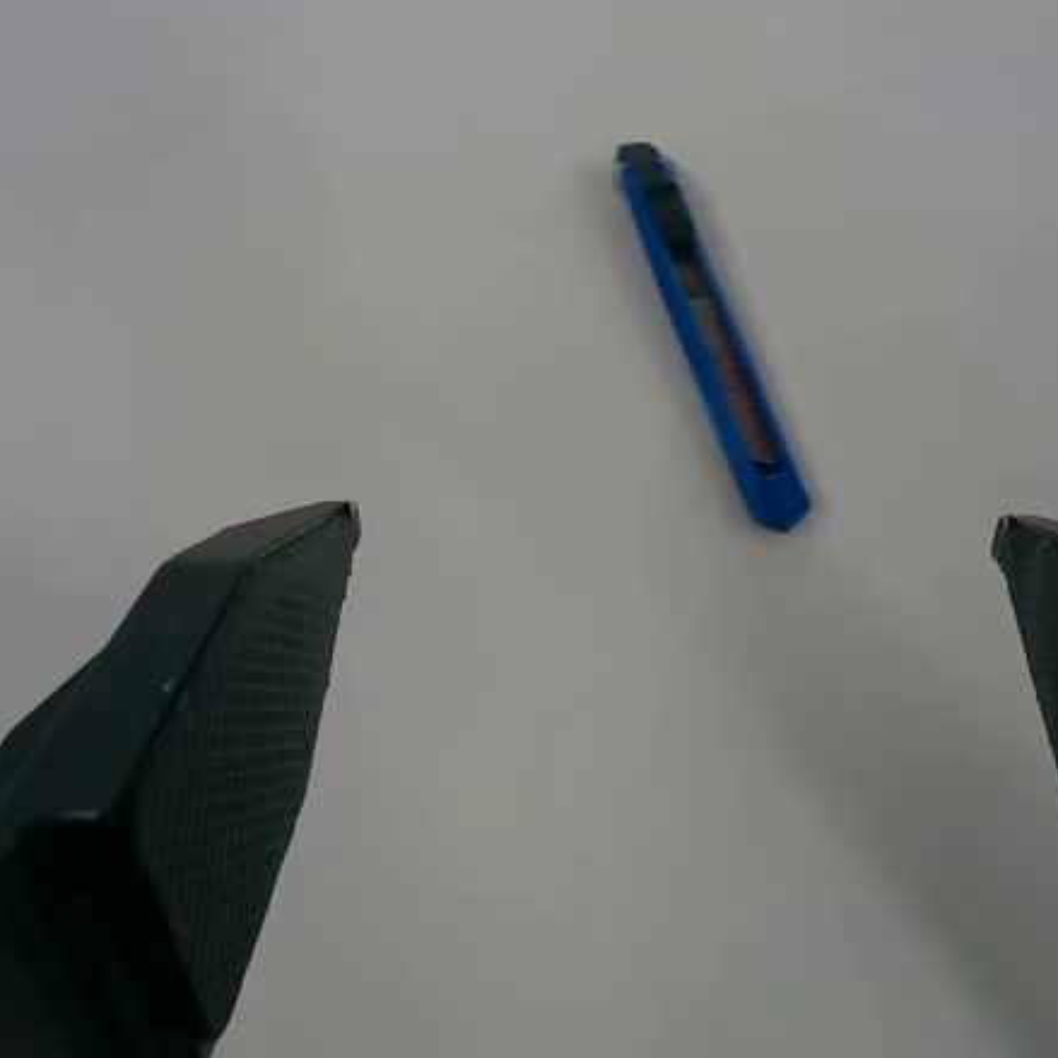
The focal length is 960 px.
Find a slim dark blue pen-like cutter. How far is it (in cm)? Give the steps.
Pixel: (748, 430)
Edge pixels: (682, 348), (738, 325)
Apparent span = √((738 − 682)² + (348 − 325)²) = 61 px
True span ≈ 1.3 cm
Depth = focal length × true span / apparent span = 960 × 1.3 / 61 = 20.5 cm
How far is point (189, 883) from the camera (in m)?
0.063
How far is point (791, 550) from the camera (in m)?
0.171
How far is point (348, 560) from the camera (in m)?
0.102
